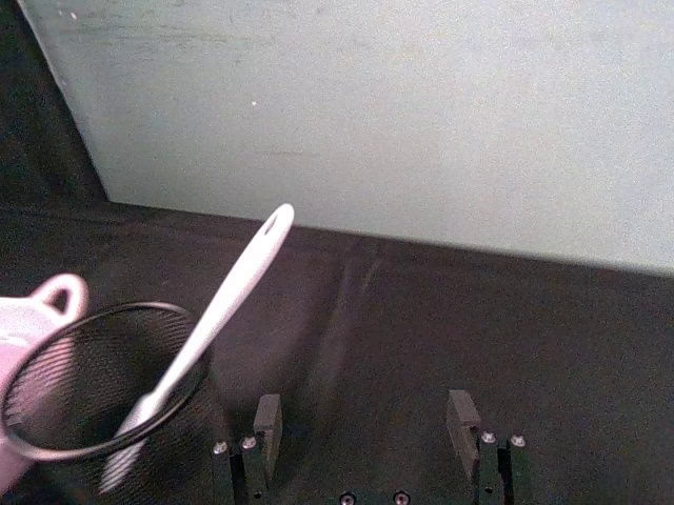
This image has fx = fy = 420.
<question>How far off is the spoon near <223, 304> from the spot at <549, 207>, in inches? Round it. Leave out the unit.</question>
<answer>26</answer>
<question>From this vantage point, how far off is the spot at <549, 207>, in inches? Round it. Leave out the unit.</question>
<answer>27</answer>
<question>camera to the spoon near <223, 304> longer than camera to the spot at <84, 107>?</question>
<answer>No.</answer>
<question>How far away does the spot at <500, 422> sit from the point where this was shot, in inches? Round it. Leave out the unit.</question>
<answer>11</answer>
